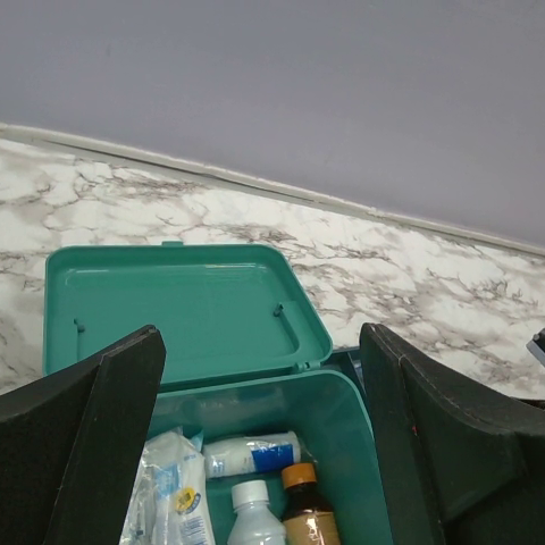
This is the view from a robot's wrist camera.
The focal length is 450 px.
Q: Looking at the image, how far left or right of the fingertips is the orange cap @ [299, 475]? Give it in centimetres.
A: Should be 2.2 centimetres right.
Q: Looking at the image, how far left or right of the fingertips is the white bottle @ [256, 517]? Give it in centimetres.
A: Should be 1.3 centimetres left.
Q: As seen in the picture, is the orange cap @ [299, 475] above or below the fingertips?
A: The orange cap @ [299, 475] appears below the fingertips in the picture.
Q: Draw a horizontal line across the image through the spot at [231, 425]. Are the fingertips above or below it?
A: The fingertips appear above the spot at [231, 425] in the image.
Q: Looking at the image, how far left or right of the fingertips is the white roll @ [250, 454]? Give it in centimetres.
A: Should be 1.9 centimetres left.
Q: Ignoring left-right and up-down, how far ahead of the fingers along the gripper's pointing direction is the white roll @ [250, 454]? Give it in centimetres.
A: Still 4.5 centimetres.
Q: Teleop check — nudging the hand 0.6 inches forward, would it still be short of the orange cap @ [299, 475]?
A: yes
